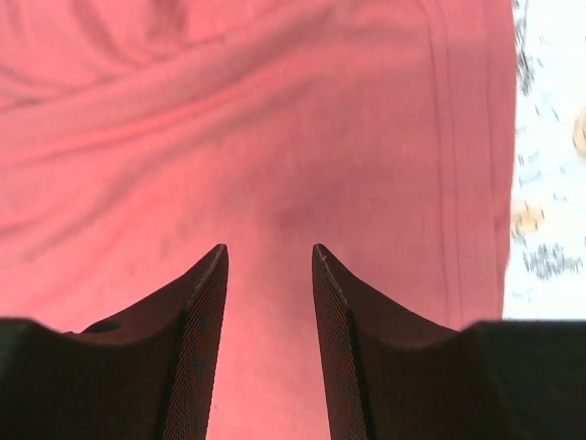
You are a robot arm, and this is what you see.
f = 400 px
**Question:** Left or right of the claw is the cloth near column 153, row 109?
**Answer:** Left.

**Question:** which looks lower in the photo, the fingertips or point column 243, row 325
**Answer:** Point column 243, row 325.

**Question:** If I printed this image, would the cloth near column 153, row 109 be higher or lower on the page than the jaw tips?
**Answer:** Higher.

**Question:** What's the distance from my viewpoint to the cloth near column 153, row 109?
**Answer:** 205 mm.

